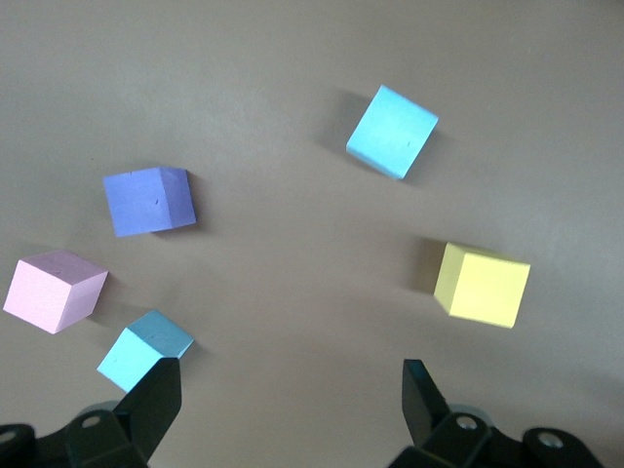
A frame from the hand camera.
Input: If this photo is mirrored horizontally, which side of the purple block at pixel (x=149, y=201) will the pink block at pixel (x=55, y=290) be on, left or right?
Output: right
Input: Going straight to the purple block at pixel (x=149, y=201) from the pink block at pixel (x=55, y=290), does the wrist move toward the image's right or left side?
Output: right
